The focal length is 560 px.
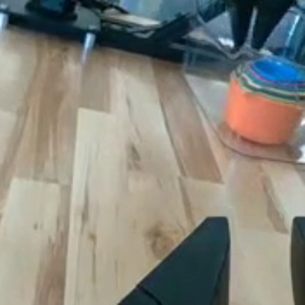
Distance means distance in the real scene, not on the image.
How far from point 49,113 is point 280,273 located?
260 millimetres

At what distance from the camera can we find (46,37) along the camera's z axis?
71.7 centimetres

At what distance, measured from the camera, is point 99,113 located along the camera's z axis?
562 millimetres

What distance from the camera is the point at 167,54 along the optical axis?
759 millimetres

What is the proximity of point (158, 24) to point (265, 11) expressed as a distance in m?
0.22

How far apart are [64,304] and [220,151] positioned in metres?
0.27

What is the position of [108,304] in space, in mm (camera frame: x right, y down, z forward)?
(-25, 89, 336)

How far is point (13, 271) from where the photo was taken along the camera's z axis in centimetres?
34.3

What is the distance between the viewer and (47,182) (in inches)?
17.11

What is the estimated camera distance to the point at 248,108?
55.8 cm

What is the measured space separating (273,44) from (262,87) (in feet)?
0.46

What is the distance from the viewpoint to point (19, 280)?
33.7cm

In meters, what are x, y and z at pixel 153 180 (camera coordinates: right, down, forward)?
(0.002, 0.024, 0.475)

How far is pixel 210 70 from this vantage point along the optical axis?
2.422ft

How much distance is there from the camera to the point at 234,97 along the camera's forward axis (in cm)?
57.1

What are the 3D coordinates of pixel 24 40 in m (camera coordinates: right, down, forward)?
(-0.148, -0.133, 0.684)
